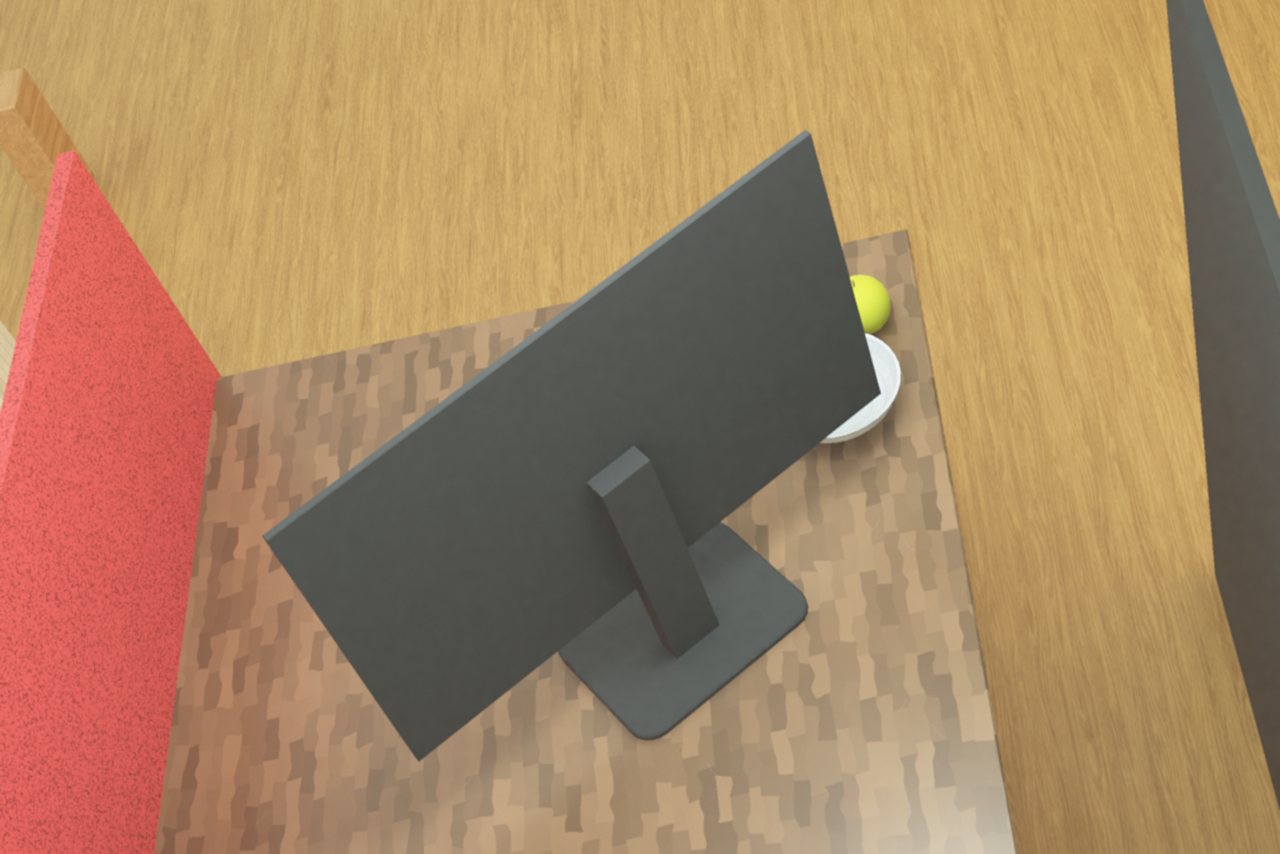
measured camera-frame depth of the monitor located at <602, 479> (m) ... 1.80
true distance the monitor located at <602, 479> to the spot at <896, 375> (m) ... 0.44
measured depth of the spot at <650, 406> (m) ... 1.80
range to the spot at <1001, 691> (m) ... 2.81
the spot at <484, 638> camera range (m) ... 1.83
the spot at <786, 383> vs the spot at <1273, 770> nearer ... spot at <786, 383>
